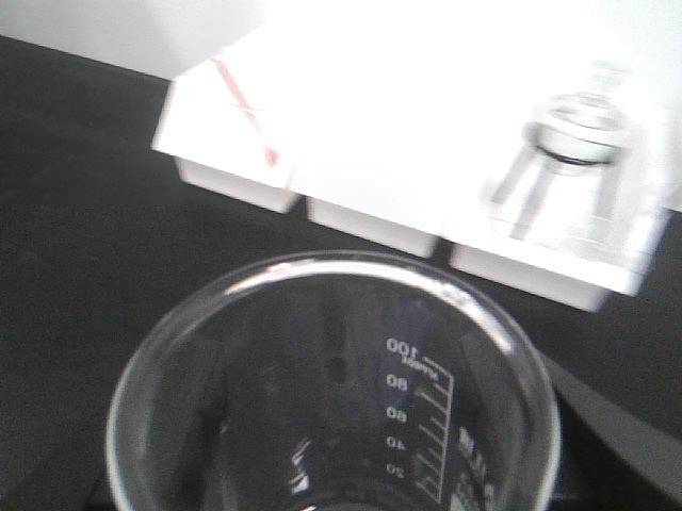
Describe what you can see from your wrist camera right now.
A clear container with white printed graduations fills the lower part of the view, in front of a black surface. Behind it, out of focus, are white blocky objects, with a thin red item on the left and a shiny metallic or glassy piece on the right. The background at the top is very bright.
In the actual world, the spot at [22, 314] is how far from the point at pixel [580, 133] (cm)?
about 48.7 centimeters
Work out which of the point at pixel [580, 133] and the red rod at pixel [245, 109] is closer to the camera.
the point at pixel [580, 133]
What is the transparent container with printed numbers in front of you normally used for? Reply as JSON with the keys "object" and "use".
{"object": "clear graduated container", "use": "holding and roughly measuring liquids"}
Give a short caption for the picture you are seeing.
Graduated clear container on a black surface
